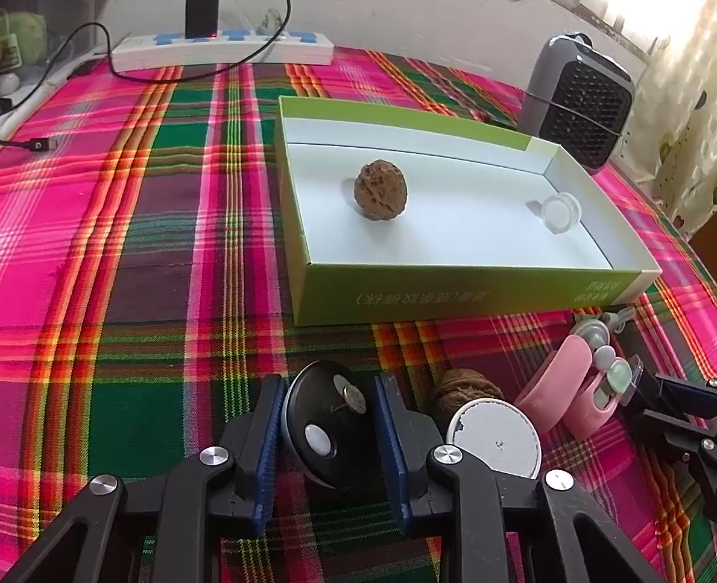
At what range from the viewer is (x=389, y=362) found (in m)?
0.146

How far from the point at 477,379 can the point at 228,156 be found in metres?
0.189

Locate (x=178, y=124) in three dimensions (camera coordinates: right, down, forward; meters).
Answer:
(-0.128, -0.121, 0.226)

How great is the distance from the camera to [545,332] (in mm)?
177

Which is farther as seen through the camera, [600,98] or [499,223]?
[600,98]

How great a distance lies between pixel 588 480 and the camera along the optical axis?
0.128 metres

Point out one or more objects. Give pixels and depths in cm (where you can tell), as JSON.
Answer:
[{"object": "green box", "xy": [450, 296], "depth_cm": 15.0}, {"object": "black round disc", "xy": [329, 423], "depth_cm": 10.2}, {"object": "white-topped green spool", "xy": [495, 438], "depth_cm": 10.0}, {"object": "walnut", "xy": [380, 191], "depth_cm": 18.2}, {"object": "power strip", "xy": [221, 49], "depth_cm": 31.7}, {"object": "small clear jar", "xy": [561, 212]}]

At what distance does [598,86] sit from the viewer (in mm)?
257

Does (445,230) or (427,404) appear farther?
(445,230)

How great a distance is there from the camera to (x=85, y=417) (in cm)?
10.0

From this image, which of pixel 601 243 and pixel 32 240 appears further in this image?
pixel 601 243

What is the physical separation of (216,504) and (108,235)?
0.484 ft

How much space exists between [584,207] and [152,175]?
1.025 ft

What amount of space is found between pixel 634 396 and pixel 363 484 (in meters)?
0.150

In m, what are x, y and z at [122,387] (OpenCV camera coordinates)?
(-0.084, 0.035, 0.112)

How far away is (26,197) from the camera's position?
0.501 feet

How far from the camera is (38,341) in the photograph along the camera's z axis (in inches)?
4.32

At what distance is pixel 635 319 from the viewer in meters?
0.209
